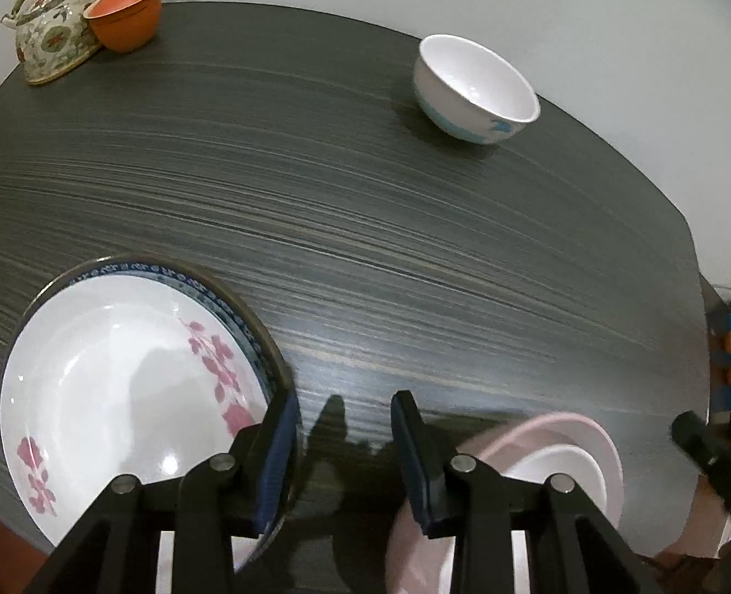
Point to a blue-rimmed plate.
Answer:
(217, 290)

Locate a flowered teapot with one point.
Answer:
[55, 23]

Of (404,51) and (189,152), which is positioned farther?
(404,51)

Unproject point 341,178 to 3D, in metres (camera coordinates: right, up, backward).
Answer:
(-0.016, 0.082, -0.223)

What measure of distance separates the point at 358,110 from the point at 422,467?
0.26 m

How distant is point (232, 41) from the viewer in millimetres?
241

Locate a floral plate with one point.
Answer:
(129, 402)

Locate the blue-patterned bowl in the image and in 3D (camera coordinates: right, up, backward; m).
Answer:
(474, 89), at (0.106, 0.195, -0.264)

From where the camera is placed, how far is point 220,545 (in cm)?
4.9

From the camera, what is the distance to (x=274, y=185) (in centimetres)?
20.9

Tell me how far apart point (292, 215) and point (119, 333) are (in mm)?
126

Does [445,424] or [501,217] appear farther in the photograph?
[501,217]

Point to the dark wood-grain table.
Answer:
[348,237]

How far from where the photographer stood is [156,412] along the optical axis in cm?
14.6

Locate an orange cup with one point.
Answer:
(126, 12)

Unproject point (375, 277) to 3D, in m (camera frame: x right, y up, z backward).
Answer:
(0.006, 0.012, -0.210)

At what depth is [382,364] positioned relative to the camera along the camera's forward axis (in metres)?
0.20

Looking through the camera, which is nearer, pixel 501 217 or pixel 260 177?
pixel 260 177

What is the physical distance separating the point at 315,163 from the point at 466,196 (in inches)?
4.62

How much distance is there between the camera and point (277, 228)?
0.20 metres

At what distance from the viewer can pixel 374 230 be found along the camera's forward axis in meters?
0.22

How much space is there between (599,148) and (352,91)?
1.147ft

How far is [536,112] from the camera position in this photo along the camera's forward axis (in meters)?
0.25
